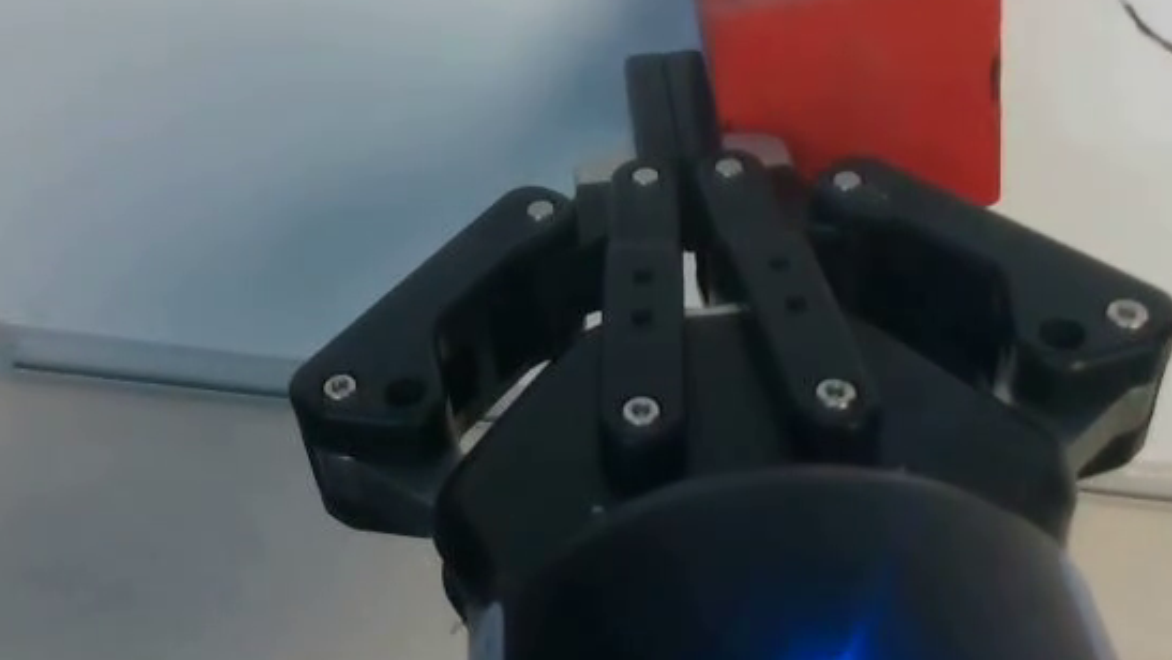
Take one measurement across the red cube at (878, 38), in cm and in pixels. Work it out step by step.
Real size ≈ 4.8 cm
Edges: (703, 38), (999, 38)
Apparent size = 999 - 703 = 296 px
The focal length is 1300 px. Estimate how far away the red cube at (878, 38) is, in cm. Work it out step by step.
Depth = focal length · real size / apparent size = 1300 · 4.8 / 296 = 21.1 cm
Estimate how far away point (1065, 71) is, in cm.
28.9
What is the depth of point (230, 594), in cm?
40.0
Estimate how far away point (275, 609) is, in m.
0.403
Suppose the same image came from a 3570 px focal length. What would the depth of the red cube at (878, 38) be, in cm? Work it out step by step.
Depth = focal length · real size / apparent size = 3570 · 4.8 / 296 = 57.9 cm
